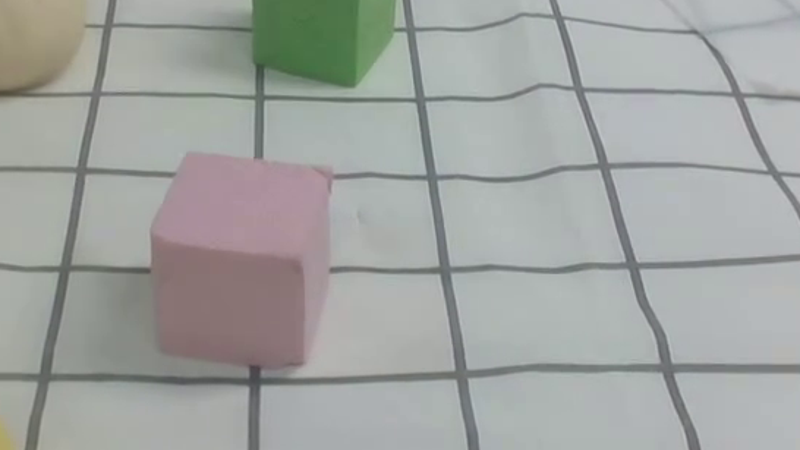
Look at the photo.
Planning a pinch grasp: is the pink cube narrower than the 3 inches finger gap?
yep
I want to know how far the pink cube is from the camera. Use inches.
12
